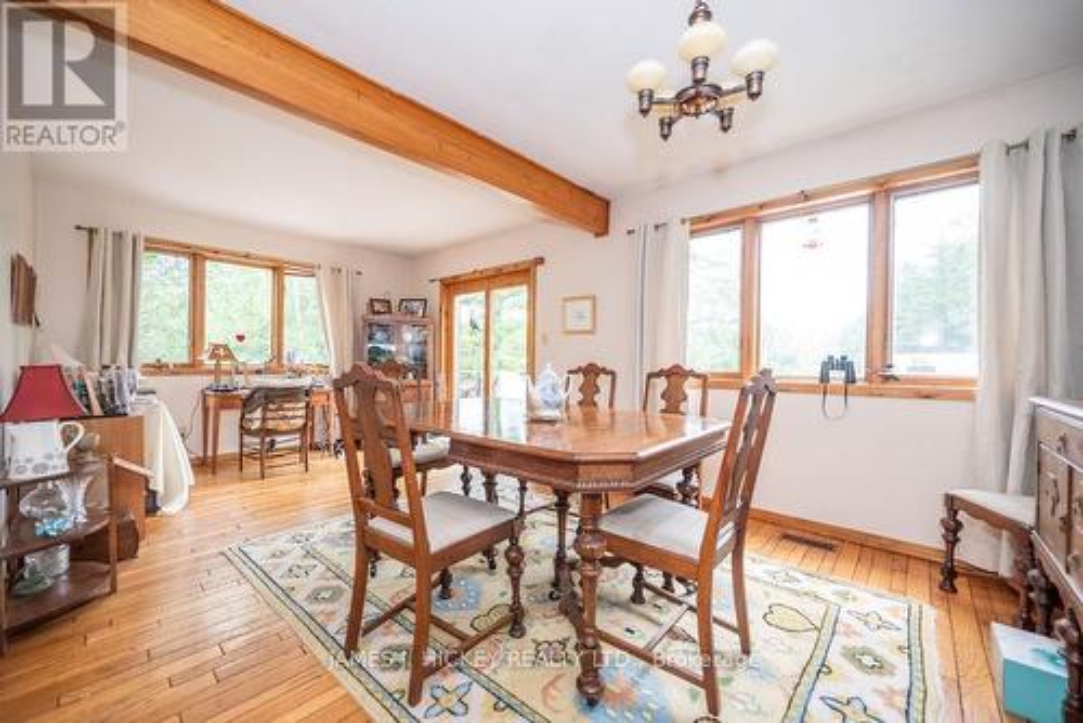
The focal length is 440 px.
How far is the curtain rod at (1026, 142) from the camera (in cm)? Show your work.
Edges: (1004, 145), (1080, 133)
Real size ~ 35.9 cm
Size in pixels = sqrt((1080 - 1004)**2 + (145 - 133)**2) = 77 px
Distance = focal length * real size / size in pixels = 440 * 35.9 / 77 = 205.1 cm
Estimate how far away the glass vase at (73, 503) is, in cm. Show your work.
Edges: (80, 475), (73, 525)
Real size ~ 22.4 cm
Size in pixels = sqrt((80 - 73)**2 + (525 - 475)**2) = 50 px
Distance = focal length * real size / size in pixels = 440 * 22.4 / 50 = 197.1 cm
